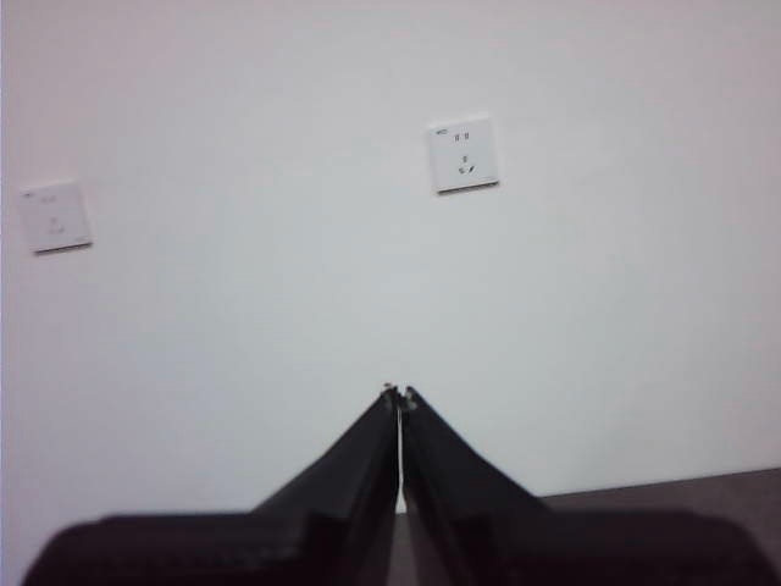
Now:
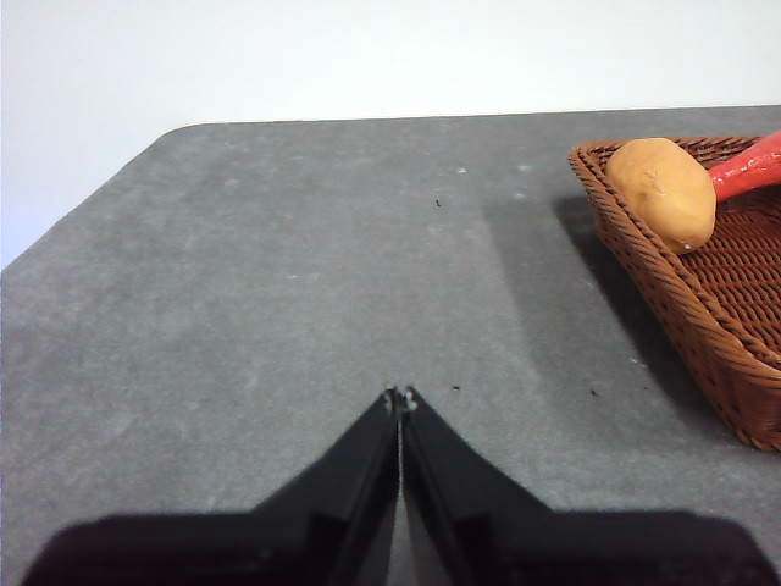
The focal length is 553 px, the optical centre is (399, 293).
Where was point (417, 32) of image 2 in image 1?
hidden
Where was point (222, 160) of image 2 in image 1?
out of view
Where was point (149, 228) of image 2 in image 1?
out of view
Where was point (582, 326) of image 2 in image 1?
out of view
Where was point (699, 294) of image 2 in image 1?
out of view
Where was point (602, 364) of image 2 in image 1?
out of view
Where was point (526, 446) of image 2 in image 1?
out of view
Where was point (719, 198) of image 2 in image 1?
out of view
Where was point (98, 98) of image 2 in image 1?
hidden
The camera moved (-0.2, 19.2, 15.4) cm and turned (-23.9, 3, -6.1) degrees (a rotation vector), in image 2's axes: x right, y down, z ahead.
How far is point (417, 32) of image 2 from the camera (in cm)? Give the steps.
In image 1: hidden, so can't triangulate
Estimated depth ≈ 66.7 cm
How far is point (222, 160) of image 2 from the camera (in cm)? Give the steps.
In image 1: out of view, so can't triangulate
Estimated depth ≈ 61.8 cm
